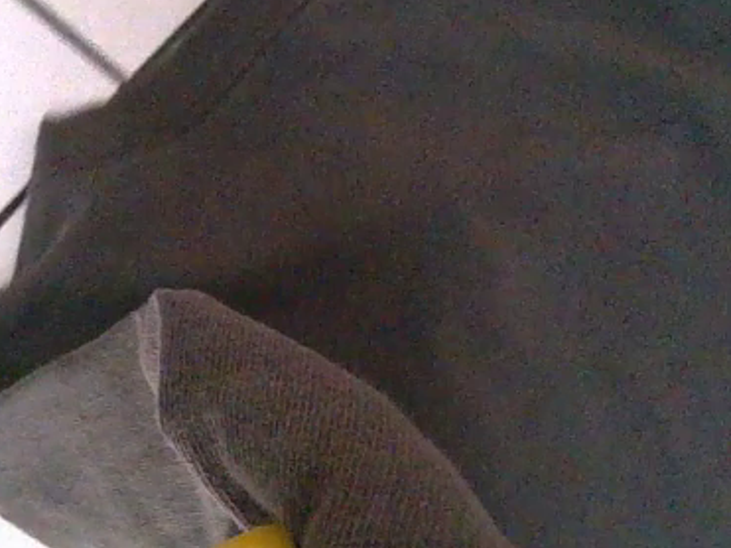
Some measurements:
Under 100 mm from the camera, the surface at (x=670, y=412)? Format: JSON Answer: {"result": false}
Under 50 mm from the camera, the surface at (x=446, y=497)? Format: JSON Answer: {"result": false}
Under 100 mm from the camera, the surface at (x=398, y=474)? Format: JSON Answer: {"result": true}
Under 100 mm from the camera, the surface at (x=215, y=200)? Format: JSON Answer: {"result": false}
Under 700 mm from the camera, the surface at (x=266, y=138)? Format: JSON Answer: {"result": true}
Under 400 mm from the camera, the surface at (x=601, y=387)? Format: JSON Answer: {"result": true}
